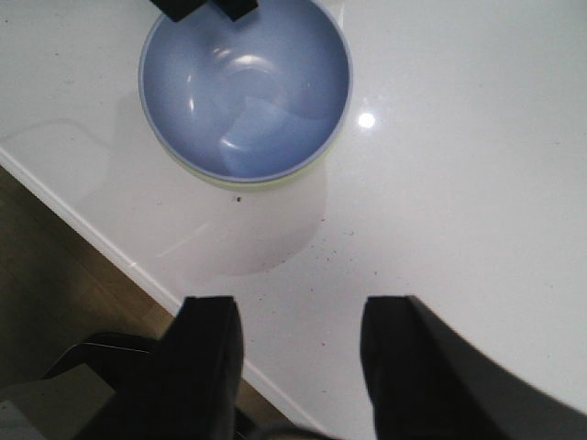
Query: How far are the spot at pixel (414, 218) and the spot at pixel (55, 388) from each other?
(A) 43.4 cm (B) 67.6 cm (C) 164.4 cm (D) 105.4 cm
Result: B
Query: Say the depth of the spot at pixel (55, 388).
(A) 73.3 cm (B) 216.1 cm (C) 125.8 cm (D) 371.1 cm
Result: A
Query: How far away does the spot at pixel (68, 320) sit from the point where this was shot?
(A) 104.0 cm (B) 59.4 cm (C) 182.1 cm (D) 33.9 cm
Result: A
Query: Is the separation between the spot at pixel (358, 384) and the camera under 62 cm?
(A) Yes (B) No
Result: A
Query: Please tell me the depth of the spot at pixel (414, 218) as seen from the camera.
(A) 59.6 cm (B) 33.5 cm
Result: B
Query: Depth reading at the spot at pixel (262, 42)?
(A) 60.6 cm (B) 33.6 cm
Result: B
Query: Figure out whether the spot at pixel (154, 315) or the spot at pixel (325, 170) is nearer the camera.
(A) the spot at pixel (325, 170) (B) the spot at pixel (154, 315)
Result: A
